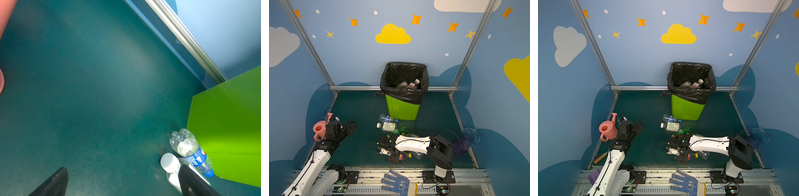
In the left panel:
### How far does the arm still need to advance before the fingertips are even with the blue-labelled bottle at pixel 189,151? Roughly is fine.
around 5 in

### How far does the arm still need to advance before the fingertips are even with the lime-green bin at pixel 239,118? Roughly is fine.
around 6 in

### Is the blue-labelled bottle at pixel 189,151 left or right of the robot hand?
right

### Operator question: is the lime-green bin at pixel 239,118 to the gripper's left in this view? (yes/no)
no

